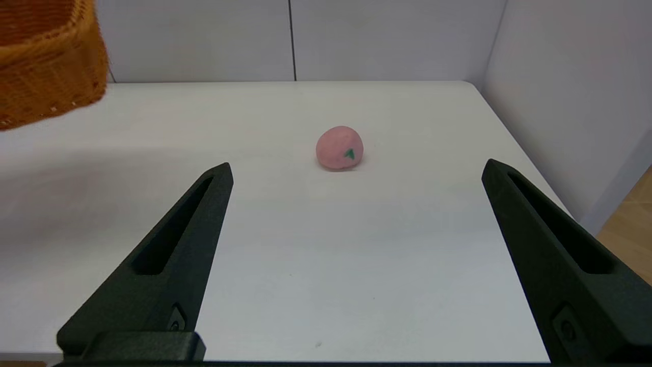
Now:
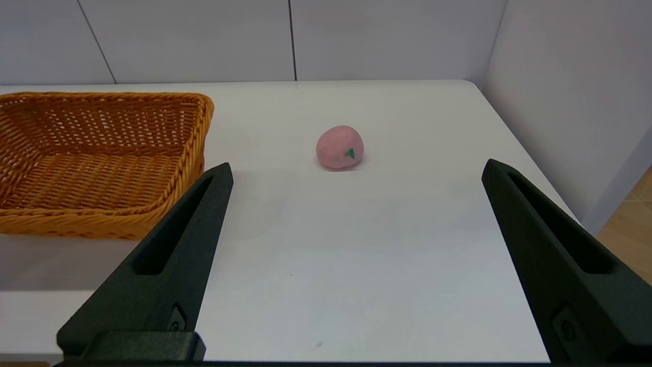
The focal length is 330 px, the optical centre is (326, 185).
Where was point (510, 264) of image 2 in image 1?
[509, 265]
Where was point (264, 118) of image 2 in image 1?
[263, 117]
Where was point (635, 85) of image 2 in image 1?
[634, 88]
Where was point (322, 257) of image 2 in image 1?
[321, 257]
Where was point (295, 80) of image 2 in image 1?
[294, 80]
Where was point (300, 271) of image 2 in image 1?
[299, 271]
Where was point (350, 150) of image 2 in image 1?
[350, 150]
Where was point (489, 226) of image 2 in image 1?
[488, 226]
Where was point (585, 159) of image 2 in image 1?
[583, 161]
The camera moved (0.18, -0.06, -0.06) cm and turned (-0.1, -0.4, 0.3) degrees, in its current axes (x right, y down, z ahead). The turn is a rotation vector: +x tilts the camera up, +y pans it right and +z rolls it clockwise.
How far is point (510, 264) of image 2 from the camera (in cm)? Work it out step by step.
Match in image 1: (509, 265)
Lens distortion: small
Without the rotation = (509, 265) rotated by (0.1, 0.4, -0.3) degrees = (512, 264)
Shift in x = 512 - 510 = 2 px, too small to triangulate
Depth by eye ≈ 30.4 cm
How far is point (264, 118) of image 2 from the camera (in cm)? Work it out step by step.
Match in image 1: (263, 117)
Lens distortion: small
Without the rotation = (263, 117) rotated by (0.1, 0.4, -0.3) degrees = (265, 117)
Shift in x = 265 - 264 = 1 px, too small to triangulate
Depth by eye ≈ 54.9 cm
